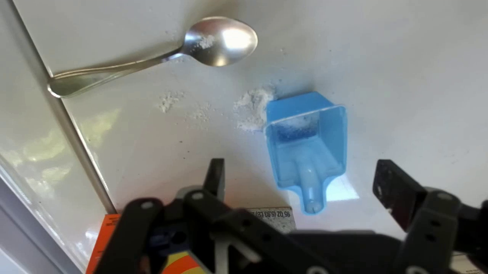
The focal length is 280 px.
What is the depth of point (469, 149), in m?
0.312
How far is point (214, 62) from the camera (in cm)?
20.8
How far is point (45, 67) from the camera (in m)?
0.211
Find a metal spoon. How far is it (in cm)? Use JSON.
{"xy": [221, 39], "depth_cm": 19.5}
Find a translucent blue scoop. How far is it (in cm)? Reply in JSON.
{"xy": [305, 129], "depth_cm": 26.2}
